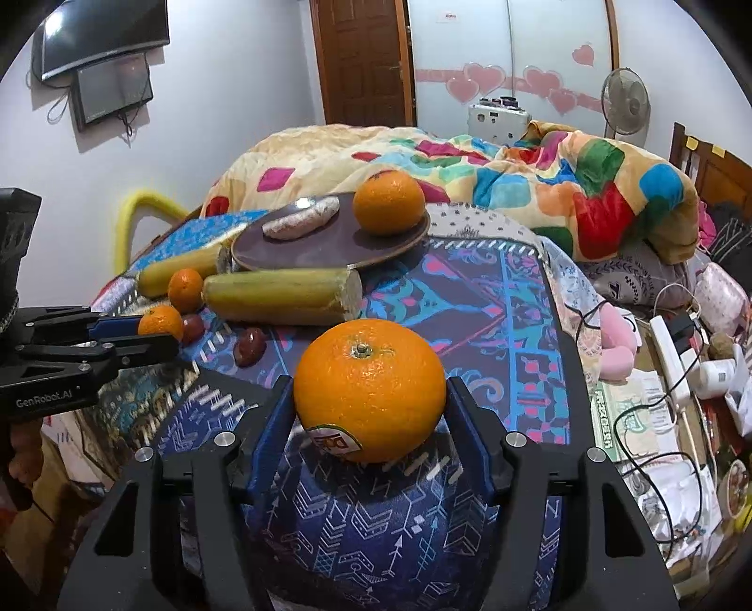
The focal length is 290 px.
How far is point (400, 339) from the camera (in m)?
0.107
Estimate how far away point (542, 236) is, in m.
0.410
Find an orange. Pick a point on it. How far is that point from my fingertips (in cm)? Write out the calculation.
Where the fingertips would meet: at (369, 391), depth ≈ 12.9 cm
Orange: at (369, 387), depth ≈ 9.3 cm
Ahead = object depth − fingertip depth = 9.3 − 12.9 = -3.6 cm
Right of the fingertips ≈ 0.0 cm
Down from the fingertips ≈ -1.2 cm
Total distance = √(ahead² + right² + down²) = √((-3.6)² + 0.0² + (-1.2)²) = 3.8 cm
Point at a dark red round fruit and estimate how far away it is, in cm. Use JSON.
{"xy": [194, 329], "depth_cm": 18.5}
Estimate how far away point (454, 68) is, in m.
1.346
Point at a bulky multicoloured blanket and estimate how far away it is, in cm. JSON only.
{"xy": [586, 191], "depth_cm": 44.7}
